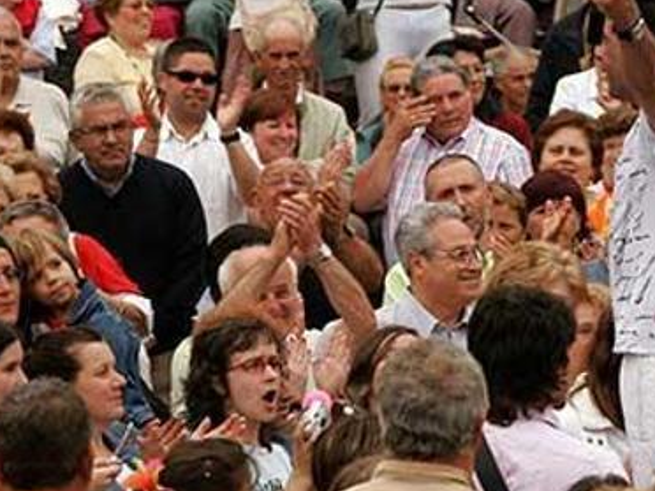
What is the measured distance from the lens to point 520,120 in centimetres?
1849

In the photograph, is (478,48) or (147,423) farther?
(478,48)

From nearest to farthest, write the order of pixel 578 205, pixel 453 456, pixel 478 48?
pixel 453 456 → pixel 578 205 → pixel 478 48

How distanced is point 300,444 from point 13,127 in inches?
181

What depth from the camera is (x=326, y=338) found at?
45.7ft

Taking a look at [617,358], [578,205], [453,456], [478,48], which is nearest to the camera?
[453,456]

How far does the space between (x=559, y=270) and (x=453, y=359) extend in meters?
3.99

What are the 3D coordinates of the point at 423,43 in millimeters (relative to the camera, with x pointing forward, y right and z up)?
(20033, 488, 1029)

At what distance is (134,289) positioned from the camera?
14.9 metres

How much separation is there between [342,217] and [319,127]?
8.08 ft

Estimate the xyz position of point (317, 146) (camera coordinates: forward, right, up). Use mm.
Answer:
(17511, -43, 439)

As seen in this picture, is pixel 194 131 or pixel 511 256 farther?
pixel 194 131

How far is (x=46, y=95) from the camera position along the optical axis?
1732 cm

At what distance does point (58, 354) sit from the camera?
38.4 feet

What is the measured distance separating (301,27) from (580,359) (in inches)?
203

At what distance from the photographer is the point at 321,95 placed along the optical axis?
1903 centimetres

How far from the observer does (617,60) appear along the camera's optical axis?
11.0 meters

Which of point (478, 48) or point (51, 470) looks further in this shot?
point (478, 48)

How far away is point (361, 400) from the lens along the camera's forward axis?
11.7 metres

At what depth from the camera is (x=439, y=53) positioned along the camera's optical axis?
1813cm

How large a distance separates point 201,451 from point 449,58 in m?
7.54

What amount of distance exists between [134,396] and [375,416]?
330 cm

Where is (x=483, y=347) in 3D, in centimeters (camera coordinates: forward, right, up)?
(1048, 41, -27)
